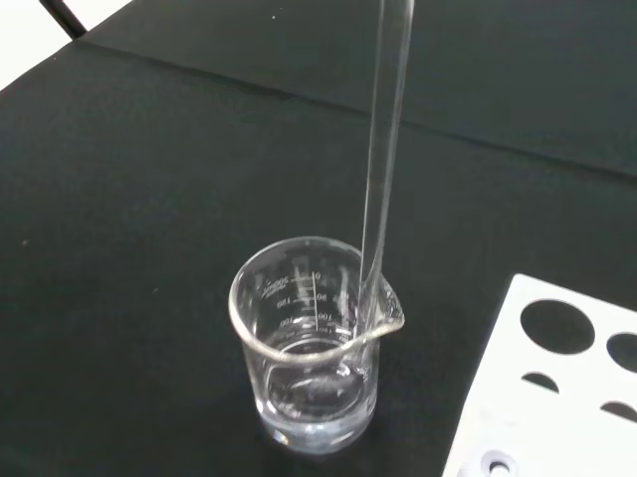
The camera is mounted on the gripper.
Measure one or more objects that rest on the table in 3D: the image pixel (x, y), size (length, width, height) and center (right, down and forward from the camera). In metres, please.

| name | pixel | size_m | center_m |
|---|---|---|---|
| clear glass beaker | [312, 361] | [0.065, 0.064, 0.096] | [-0.003, 0.057, 0.292] |

